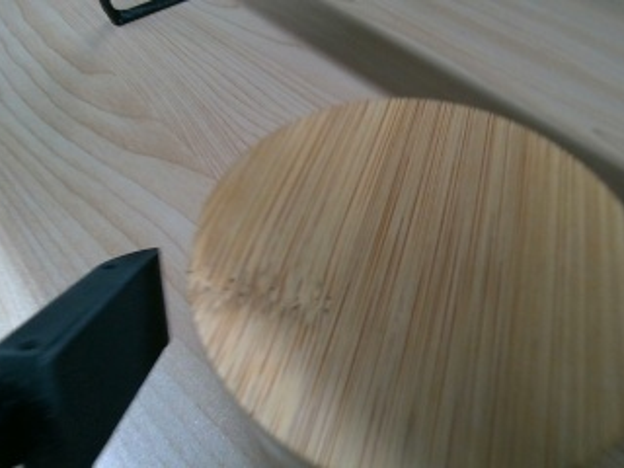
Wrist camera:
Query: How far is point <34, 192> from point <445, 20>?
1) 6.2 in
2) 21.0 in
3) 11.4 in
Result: 3) 11.4 in
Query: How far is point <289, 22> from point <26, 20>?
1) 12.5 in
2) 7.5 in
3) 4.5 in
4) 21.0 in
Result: 2) 7.5 in
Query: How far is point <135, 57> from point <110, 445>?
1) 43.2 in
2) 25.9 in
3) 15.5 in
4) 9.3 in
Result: 4) 9.3 in
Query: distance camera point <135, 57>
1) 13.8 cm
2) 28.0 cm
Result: 2) 28.0 cm
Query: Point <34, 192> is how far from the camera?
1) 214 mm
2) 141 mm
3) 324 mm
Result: 1) 214 mm
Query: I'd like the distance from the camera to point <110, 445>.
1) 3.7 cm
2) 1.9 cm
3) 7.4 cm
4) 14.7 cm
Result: 4) 14.7 cm
